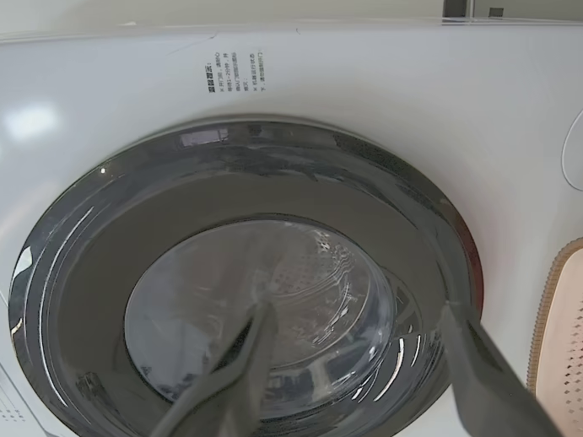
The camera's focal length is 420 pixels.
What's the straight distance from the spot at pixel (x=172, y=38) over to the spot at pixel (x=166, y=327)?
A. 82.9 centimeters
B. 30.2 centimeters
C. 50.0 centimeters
B
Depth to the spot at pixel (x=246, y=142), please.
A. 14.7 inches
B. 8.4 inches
A
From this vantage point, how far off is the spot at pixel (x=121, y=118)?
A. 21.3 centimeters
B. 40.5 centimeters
B
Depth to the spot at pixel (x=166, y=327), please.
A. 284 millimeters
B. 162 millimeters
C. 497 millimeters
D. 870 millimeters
C
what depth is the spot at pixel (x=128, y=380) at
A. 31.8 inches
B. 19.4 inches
B
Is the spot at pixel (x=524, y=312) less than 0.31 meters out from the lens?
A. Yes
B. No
B
